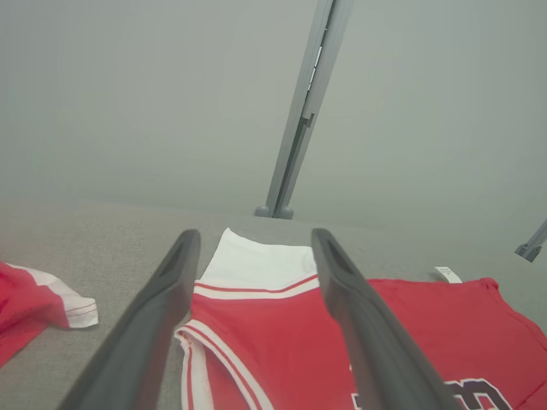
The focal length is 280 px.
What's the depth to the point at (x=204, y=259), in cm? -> 31.7 cm
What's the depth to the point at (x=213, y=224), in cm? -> 40.4 cm
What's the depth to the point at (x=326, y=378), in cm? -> 22.0 cm
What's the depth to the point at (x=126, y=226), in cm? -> 34.5 cm
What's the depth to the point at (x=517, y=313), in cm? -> 35.9 cm
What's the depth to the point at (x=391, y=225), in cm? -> 88.6 cm
